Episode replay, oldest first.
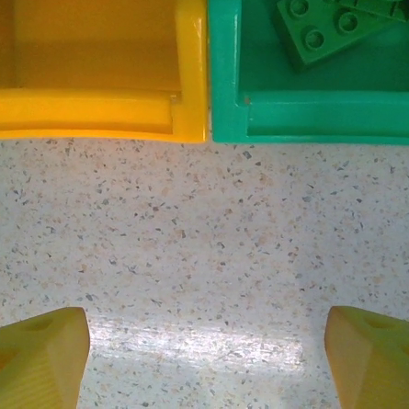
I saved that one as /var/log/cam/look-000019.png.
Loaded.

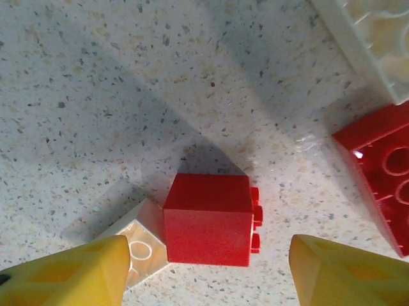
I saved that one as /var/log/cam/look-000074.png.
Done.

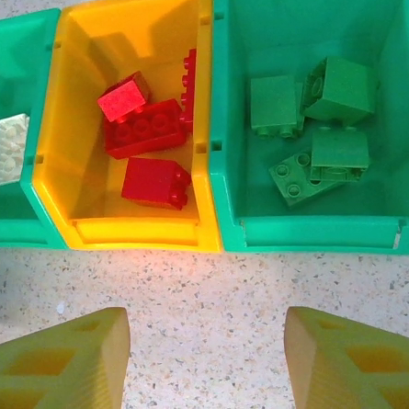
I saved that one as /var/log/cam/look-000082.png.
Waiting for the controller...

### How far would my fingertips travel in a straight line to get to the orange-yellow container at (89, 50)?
About 10.2 inches

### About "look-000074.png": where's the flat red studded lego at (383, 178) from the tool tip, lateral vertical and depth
Right 2.9 inches / up 0.7 inches / forward 0.8 inches

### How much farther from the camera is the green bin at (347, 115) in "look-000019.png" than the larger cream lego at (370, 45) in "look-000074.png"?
2.5 inches

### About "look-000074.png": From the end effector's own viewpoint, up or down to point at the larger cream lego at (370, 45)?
Up

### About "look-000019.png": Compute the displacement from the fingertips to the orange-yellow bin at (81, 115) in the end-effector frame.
Left 2.2 inches / up 1.3 inches / forward 3.5 inches

